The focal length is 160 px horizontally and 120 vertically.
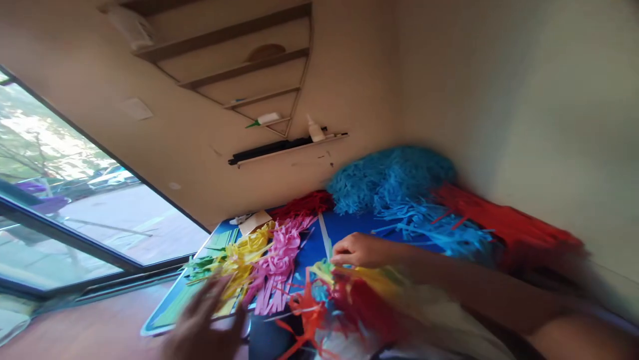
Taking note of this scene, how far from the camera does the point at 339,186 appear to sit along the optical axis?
0.775 m

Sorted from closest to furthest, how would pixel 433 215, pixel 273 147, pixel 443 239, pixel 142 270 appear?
pixel 443 239, pixel 433 215, pixel 273 147, pixel 142 270

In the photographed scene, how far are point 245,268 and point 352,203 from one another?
50.8cm

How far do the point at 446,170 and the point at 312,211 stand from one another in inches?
25.08

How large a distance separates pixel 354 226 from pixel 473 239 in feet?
1.161

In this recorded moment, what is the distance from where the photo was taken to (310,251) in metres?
0.576

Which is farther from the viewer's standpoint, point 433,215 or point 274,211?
point 274,211

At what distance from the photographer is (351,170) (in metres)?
0.752

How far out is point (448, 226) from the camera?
1.637 feet

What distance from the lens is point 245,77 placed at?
2.003ft

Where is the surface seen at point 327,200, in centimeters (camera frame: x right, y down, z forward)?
(2.2, 13.5, 79.4)

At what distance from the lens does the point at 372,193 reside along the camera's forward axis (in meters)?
0.714

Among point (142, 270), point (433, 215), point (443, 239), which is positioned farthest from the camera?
point (142, 270)

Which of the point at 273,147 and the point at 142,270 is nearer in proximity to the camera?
the point at 273,147

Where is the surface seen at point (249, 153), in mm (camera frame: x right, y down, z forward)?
(-341, -159, 720)

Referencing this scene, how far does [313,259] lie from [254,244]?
28.1cm

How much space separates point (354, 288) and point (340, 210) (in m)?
0.416

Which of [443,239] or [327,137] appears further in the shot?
[327,137]

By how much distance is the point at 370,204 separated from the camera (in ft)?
2.326

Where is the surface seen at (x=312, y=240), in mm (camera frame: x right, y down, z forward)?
(-43, 321, 626)

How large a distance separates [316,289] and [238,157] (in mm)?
707

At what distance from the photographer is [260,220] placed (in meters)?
0.812

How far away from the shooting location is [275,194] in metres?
1.091
